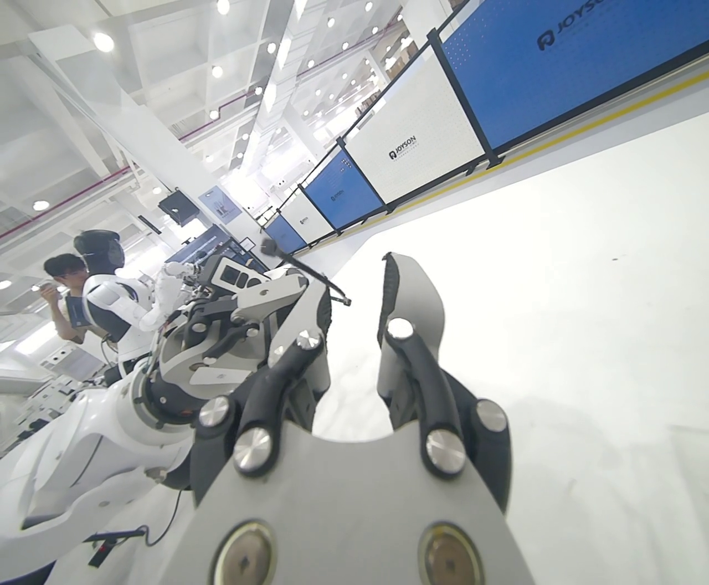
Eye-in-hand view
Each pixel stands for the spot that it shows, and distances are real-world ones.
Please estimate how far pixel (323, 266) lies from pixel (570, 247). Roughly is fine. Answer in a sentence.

In the real scene, pixel (323, 266) and pixel (570, 247) are separated by 3.0 meters, point to point.

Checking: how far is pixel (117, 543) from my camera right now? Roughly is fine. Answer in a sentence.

The camera is separated from pixel (117, 543) by 1.8 meters.

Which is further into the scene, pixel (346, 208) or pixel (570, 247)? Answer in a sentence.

Between pixel (346, 208) and pixel (570, 247), the one lying at greater depth is pixel (346, 208).

